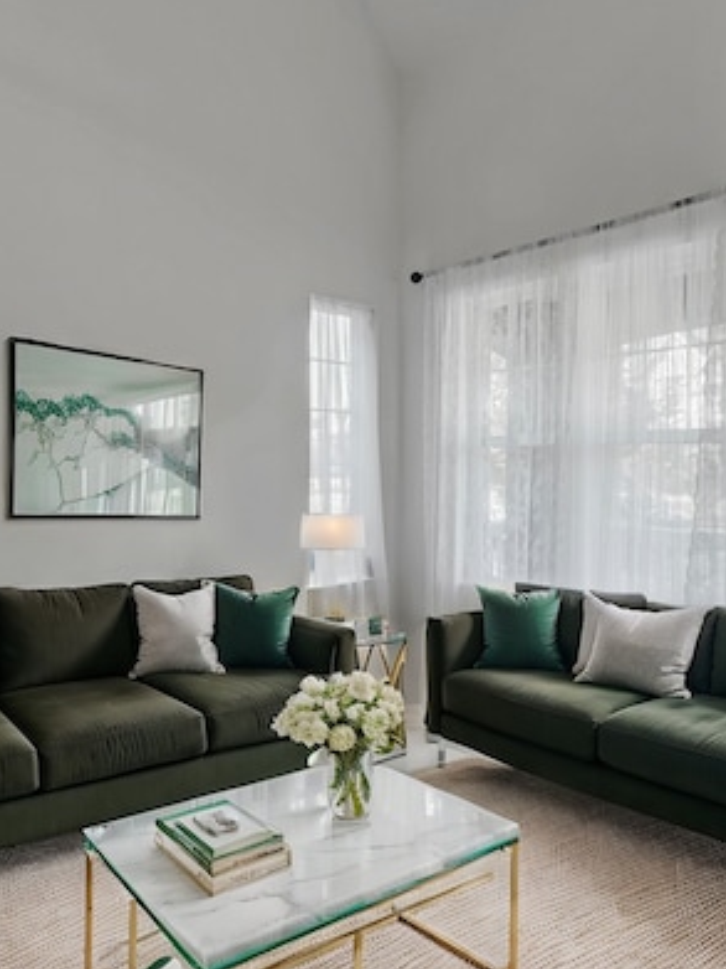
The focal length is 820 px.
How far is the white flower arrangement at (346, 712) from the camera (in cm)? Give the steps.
Endpoints: (272, 722), (405, 724)
Real size ≈ 37.0 cm
Size in the image = sqrt((405 - 272)^2 + (724 - 722)^2) = 133 px
Depth = focal length * real size / size in the image = 820 * 37.0 / 133 = 228.1 cm
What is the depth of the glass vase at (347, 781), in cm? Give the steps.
Endpoints: (352, 748), (352, 822)
Real size ≈ 21.1 cm
Size in the image = 822 - 748 = 74 px
Depth = focal length * real size / size in the image = 820 * 21.1 / 74 = 233.8 cm
